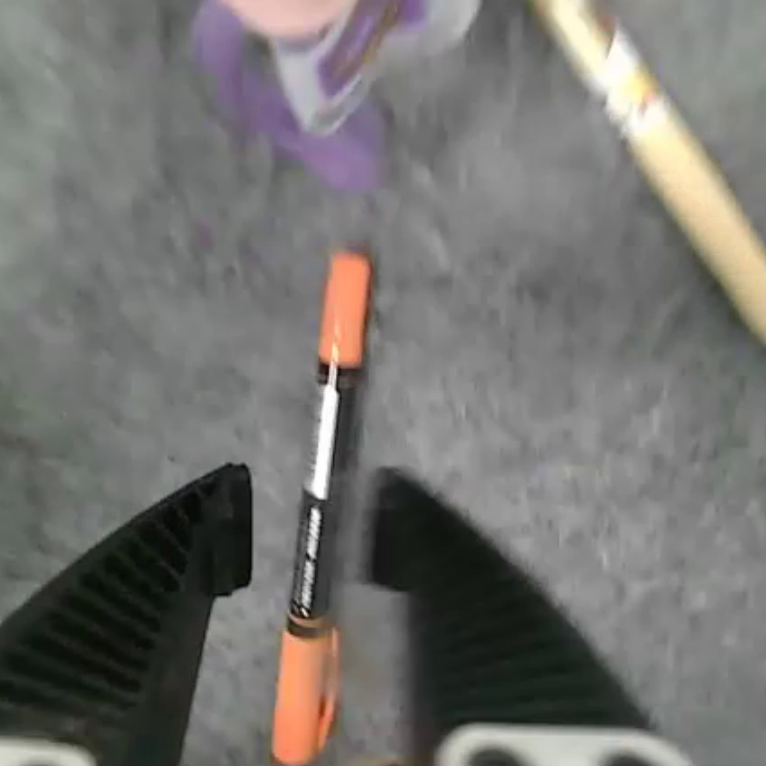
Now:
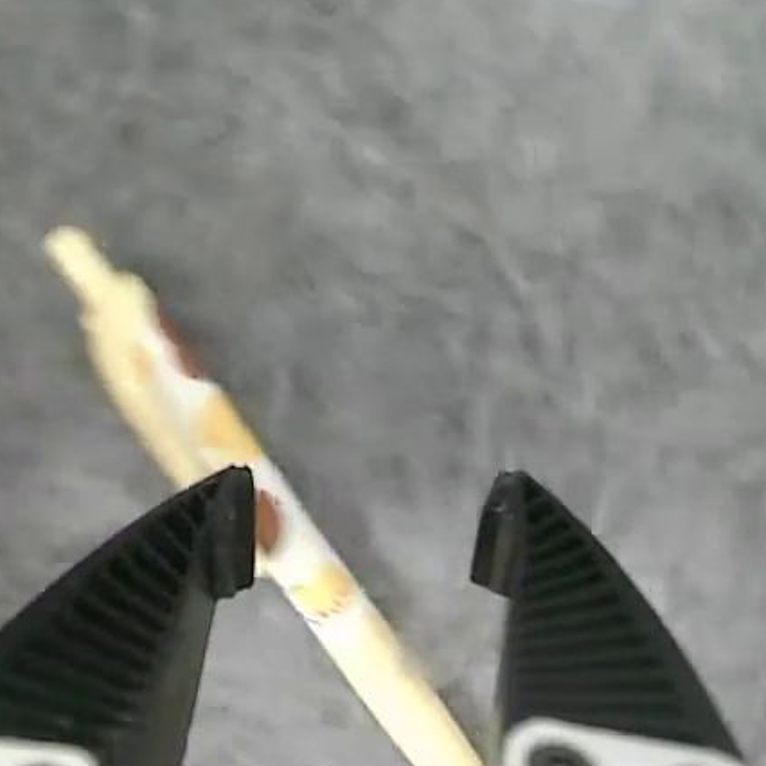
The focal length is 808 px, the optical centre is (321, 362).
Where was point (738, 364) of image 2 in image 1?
out of view
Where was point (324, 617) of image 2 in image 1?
[633, 119]
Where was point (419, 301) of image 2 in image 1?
out of view
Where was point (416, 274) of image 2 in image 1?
out of view
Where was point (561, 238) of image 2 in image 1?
out of view
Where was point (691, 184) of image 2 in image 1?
out of view
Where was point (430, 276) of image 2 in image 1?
out of view
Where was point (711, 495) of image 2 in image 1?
out of view
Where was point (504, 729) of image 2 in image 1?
on the gripper
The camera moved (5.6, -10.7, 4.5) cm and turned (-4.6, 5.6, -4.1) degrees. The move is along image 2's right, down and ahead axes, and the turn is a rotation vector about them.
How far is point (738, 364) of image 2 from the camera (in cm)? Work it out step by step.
Match in image 1: out of view, so can't triangulate
Estimated depth ≈ 13.5 cm
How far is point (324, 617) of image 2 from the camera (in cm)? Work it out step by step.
Match in image 1: (633, 119)
Lens distortion: small
With the camera's turn undone = (633, 119) rotated by (4.6, -5.6, 4.1) degrees = (571, 76)
Disparity in y = 76 − 617 = -541 px
Pixels from centre = 76 − 362 = -286 px
Depth = (focal length × move down − pixels from centre × move ahead) / disparity = (808 × (-10.7) − (-286) × 4.5) / (-541) = (-8645.6 − (-1287)) / (-541) = -7358.6 / (-541) = 13.6 cm
